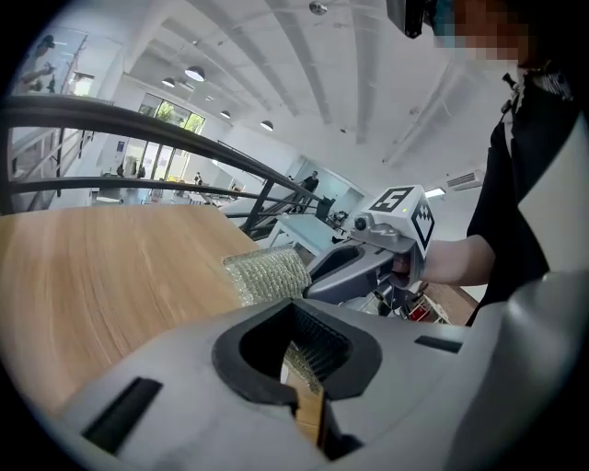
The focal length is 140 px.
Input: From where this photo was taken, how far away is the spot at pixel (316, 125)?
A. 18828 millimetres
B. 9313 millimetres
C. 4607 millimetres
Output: C.
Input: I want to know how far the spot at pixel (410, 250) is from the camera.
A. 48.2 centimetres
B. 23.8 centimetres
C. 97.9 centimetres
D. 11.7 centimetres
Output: D.
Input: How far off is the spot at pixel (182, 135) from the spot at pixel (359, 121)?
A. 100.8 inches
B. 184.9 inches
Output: B.
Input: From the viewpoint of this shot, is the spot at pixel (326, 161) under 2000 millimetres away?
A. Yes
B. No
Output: B.
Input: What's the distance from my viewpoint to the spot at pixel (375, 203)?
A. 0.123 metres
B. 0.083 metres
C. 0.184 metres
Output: C.
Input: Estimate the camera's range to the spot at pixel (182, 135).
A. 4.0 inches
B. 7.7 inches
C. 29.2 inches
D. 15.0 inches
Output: D.
